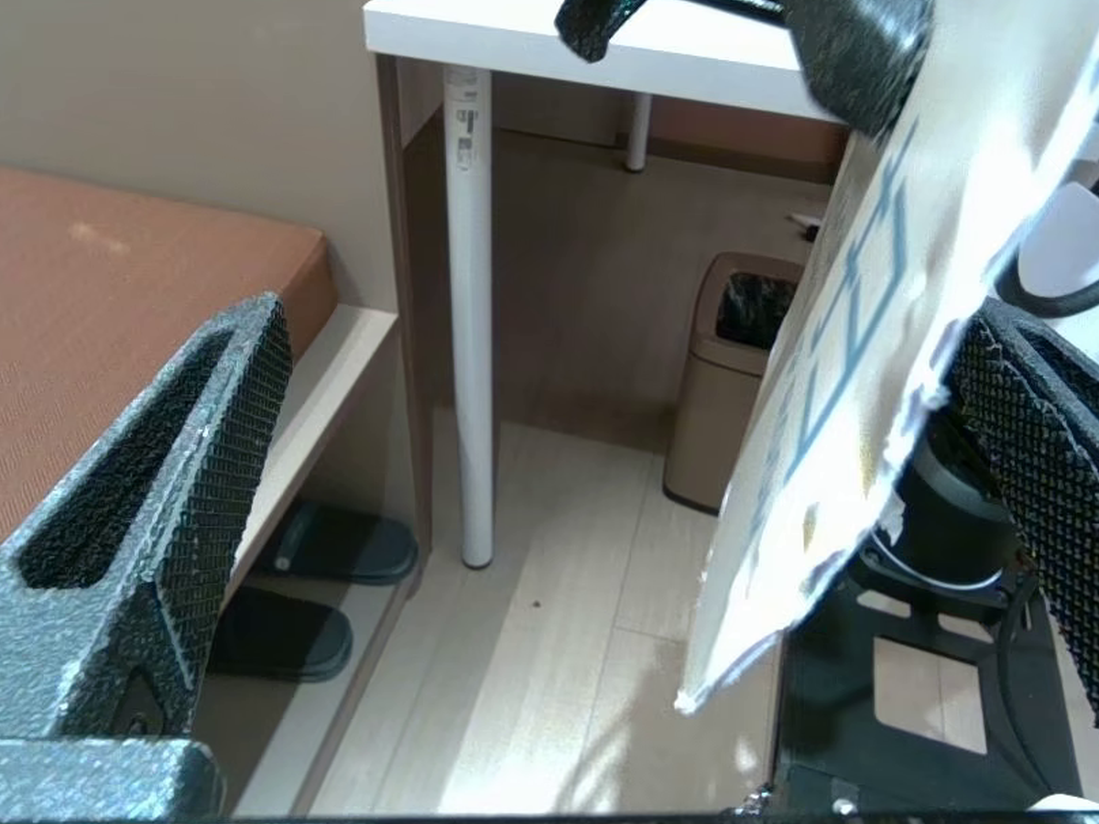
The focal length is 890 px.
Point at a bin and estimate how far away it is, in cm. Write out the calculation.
Pixel: (746, 286)
Edge pixels: (674, 499), (759, 255)
Size in the image = √((759 − 674)² + (499 − 255)²) = 258 px
Actual size ≈ 33.9 cm
Distance from the camera = focal length × actual size / size in the image = 890 × 33.9 / 258 = 116.9 cm
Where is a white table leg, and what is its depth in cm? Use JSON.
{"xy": [468, 82], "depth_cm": 69.7}
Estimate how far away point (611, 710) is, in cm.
96.6
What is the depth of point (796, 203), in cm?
185.9
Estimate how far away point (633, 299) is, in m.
1.515
